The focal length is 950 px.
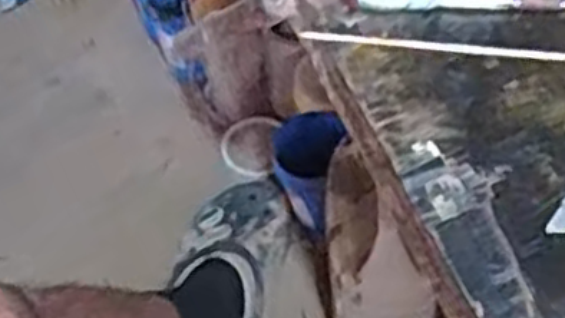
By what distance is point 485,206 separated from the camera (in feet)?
1.542

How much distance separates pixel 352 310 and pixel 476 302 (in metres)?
0.409

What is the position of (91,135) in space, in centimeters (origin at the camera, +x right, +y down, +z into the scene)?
(-24.1, -3.0, 122.4)

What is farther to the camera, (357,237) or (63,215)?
(63,215)

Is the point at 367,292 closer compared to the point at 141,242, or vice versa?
the point at 367,292

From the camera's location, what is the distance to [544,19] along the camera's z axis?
21.09 inches

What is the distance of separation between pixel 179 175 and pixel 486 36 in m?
0.688

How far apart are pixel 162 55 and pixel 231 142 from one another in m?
0.139

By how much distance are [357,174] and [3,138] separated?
0.608m

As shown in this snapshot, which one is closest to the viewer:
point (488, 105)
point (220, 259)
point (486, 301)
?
point (486, 301)

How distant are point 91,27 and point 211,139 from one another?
0.721ft

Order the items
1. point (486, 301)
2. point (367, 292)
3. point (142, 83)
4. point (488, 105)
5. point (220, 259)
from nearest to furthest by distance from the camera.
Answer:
point (486, 301), point (488, 105), point (367, 292), point (220, 259), point (142, 83)

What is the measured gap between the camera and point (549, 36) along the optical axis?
20.86 inches

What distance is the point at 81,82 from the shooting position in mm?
1234

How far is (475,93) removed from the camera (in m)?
0.511

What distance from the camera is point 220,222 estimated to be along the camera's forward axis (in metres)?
1.030

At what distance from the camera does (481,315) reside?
0.437 meters

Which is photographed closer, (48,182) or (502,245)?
(502,245)

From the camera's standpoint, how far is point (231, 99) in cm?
114.5

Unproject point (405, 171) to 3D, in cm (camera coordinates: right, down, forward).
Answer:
(6.3, 0.6, 48.4)

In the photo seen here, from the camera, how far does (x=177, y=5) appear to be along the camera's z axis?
113.8 centimetres

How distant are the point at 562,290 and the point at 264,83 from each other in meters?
0.707

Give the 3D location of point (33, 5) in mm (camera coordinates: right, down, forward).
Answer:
(-341, -212, 1326)
